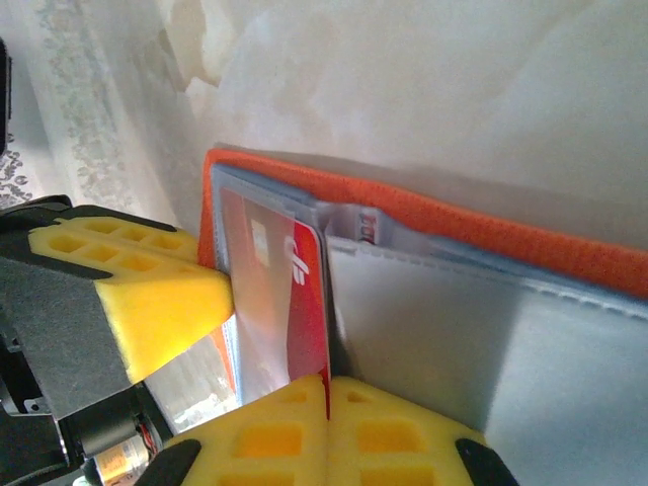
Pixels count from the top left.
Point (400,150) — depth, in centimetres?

6.9

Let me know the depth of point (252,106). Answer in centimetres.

10.3

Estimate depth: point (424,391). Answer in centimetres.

7.4

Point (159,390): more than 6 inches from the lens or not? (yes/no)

yes

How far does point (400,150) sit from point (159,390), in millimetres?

344

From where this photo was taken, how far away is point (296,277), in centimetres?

9.2

